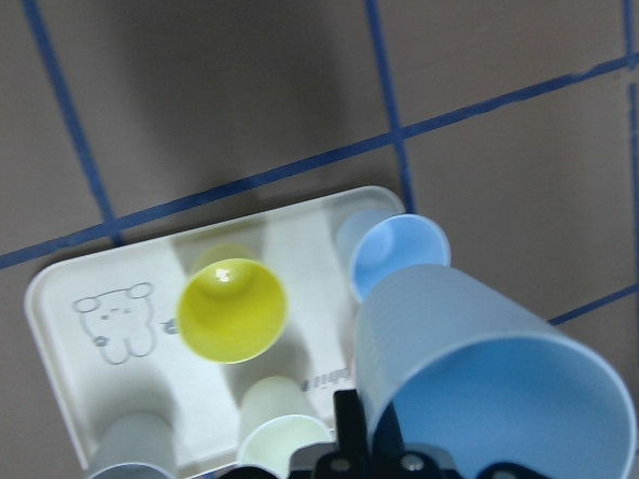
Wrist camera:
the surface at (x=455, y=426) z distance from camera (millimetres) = 197
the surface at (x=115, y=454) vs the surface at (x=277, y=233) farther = surface at (x=277, y=233)
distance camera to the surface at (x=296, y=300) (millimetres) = 457
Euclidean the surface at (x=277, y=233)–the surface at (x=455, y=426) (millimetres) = 265
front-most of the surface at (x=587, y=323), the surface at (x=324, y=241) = surface at (x=324, y=241)
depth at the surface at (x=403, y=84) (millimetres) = 443
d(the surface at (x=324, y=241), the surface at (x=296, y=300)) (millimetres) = 60
